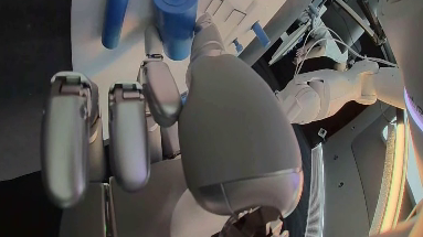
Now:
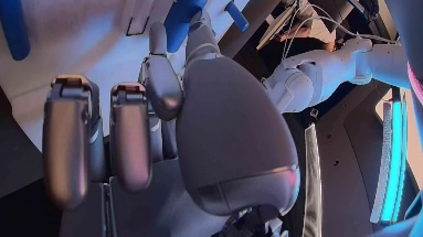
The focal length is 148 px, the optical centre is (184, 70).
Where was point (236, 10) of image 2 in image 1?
[259, 27]
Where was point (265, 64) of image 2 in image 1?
[276, 78]
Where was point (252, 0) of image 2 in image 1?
[272, 19]
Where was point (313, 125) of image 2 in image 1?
[320, 145]
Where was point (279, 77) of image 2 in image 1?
[290, 91]
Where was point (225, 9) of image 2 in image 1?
[252, 27]
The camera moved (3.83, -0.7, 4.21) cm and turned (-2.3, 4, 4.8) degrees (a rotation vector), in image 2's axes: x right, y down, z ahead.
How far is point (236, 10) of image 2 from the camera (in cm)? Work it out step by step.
In image 1: (259, 27)
Lens distortion: too large to triangulate
Estimated depth ≈ 22.0 cm
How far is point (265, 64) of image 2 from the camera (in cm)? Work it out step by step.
In image 1: (276, 78)
Lens distortion: too large to triangulate
Estimated depth ≈ 233.5 cm
